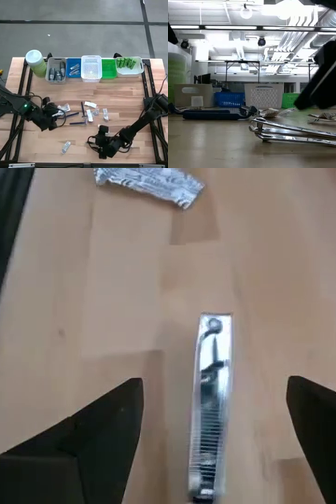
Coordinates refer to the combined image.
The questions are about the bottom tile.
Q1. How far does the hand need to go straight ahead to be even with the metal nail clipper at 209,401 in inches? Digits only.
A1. 0.6

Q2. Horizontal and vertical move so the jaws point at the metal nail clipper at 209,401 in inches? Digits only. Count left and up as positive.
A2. (+0.1, -0.6)

